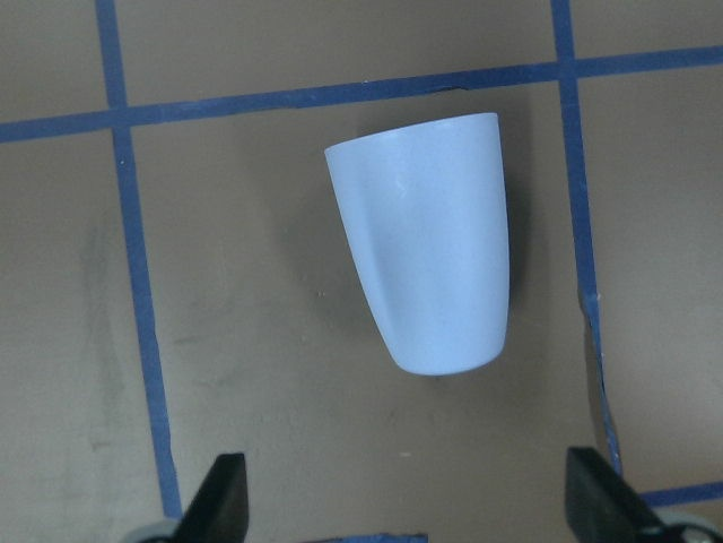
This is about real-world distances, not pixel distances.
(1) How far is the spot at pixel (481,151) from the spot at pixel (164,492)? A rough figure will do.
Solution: Approximately 24 cm.
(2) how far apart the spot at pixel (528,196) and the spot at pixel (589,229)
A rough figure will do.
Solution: Approximately 4 cm.
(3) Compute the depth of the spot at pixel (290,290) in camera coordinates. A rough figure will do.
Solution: Approximately 28 cm.
